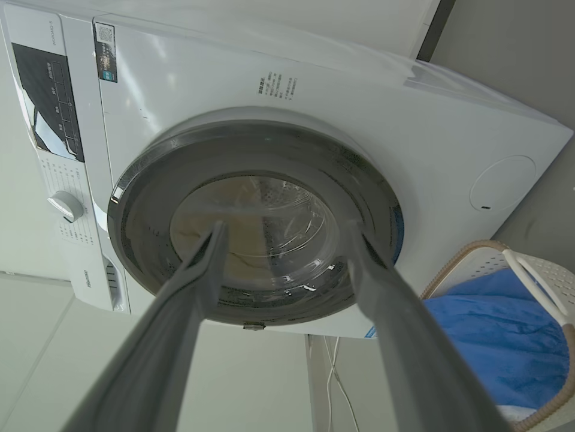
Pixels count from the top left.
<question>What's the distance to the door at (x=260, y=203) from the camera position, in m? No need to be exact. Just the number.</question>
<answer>0.54</answer>
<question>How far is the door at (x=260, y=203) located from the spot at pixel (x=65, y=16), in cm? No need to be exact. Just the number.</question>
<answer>37</answer>
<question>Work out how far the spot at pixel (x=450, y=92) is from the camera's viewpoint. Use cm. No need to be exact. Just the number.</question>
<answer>42</answer>
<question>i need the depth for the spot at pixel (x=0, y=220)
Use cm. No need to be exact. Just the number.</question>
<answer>128</answer>
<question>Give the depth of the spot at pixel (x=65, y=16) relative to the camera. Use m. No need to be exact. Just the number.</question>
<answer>0.33</answer>
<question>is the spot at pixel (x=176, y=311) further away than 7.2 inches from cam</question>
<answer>Nope.</answer>
